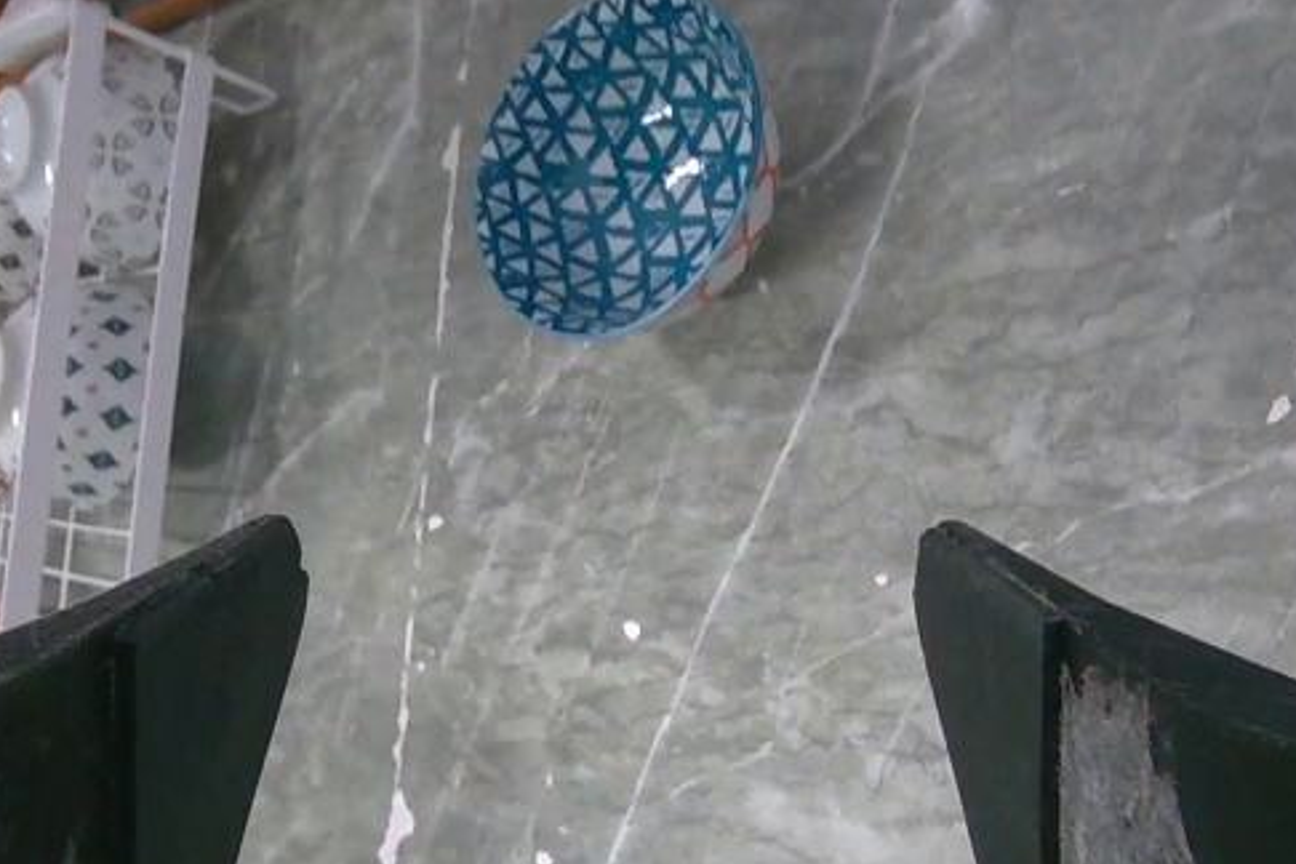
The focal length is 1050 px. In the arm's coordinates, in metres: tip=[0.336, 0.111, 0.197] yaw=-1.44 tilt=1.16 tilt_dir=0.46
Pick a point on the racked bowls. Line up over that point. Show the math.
Racked bowls: pixel (73, 388)
Where the gripper would land: (1035, 564)
Error right in the image: about -0.400 m
Error up in the image: about 0.084 m
Image right, in the arm's axes = (cos(yaw), sin(yaw)) = (cos(-1.44), sin(-1.44)) = (0.130, -0.991)
Image up, in the arm's axes = (-sin(yaw), cos(yaw)) = (0.991, 0.130)
Move = error right * image right + error up * image up = -0.400 * (0.130, -0.991) + 0.084 * (0.991, 0.130) = (0.031, 0.407) m
Goal = tip + move = (0.336, 0.111) + (0.031, 0.407) = (0.367, 0.518) m
Distance to move = sqrt(0.031^2 + 0.407^2) = 0.408 m
Lined up to begin with (within 0.02 m)? 0.408 >= 0.02, so no
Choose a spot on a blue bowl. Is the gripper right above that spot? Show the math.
Blue bowl: pixel (628, 166)
Where the gripper would land: (1035, 564)
Error right in the image: about -0.133 m
Error up in the image: about 0.147 m
Image right, in the arm's axes = (cos(yaw), sin(yaw)) = (cos(-1.44), sin(-1.44)) = (0.130, -0.991)
Image up, in the arm's axes = (-sin(yaw), cos(yaw)) = (0.991, 0.130)
Move = error right * image right + error up * image up = -0.133 * (0.130, -0.991) + 0.147 * (0.991, 0.130) = (0.128, 0.151) m
Goal = tip + move = (0.336, 0.111) + (0.128, 0.151) = (0.464, 0.262) m
Distance to move = sqrt(0.128^2 + 0.151^2) = 0.198 m
Lined up (within 0.02 m)? 0.198 >= 0.02, so no
